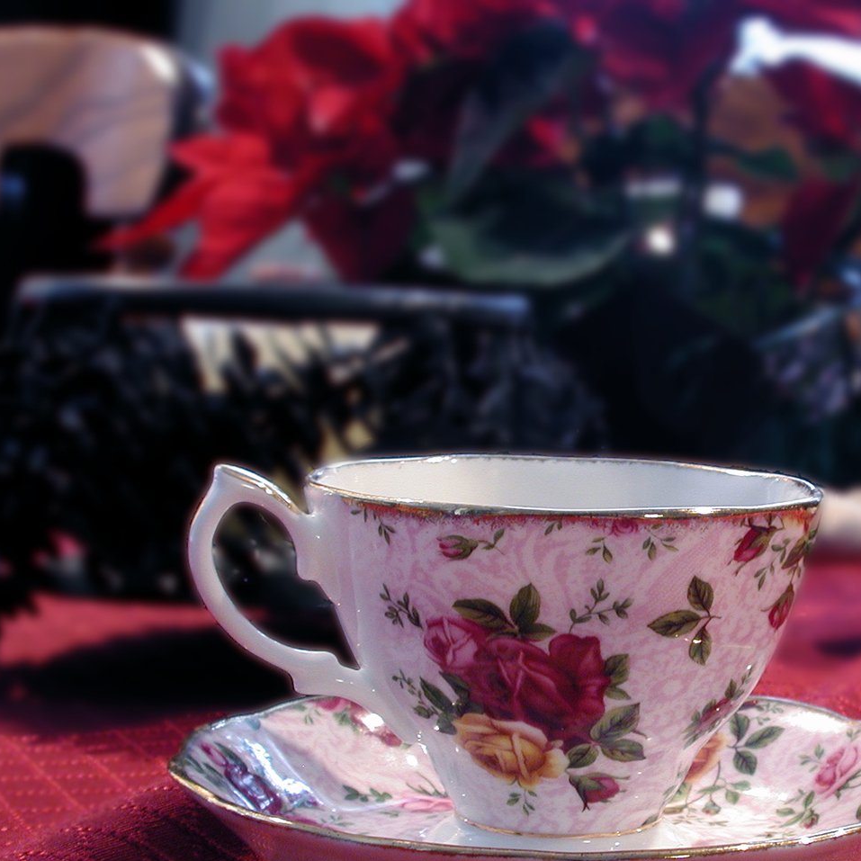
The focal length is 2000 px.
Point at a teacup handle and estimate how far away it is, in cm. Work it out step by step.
Position in the image: (228, 612)
Endpoints: (214, 470), (329, 695)
Span in the image = √((329 − 214)² + (695 − 470)²) = 253 px
True span ≈ 4.7 cm
Distance = focal length × true span / span in the image = 2000 × 4.7 / 253 = 37.2 cm
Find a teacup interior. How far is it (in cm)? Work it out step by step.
Position in the image: (563, 483)
Endpoints: (309, 479), (818, 492)
Span in the image = √((818 − 309)² + (492 − 479)²) = 509 px
True span ≈ 10.1 cm
Distance = focal length × true span / span in the image = 2000 × 10.1 / 509 = 39.7 cm
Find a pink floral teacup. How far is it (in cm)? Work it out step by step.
Position in the image: (538, 614)
Endpoints: (197, 580), (775, 641)
Span in the image = √((775 − 197)² + (641 − 580)²) = 581 px
True span ≈ 10.3 cm
Distance = focal length × true span / span in the image = 2000 × 10.3 / 581 = 35.5 cm
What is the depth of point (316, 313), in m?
0.482
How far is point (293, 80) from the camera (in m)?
0.562
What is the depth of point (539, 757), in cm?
35.6
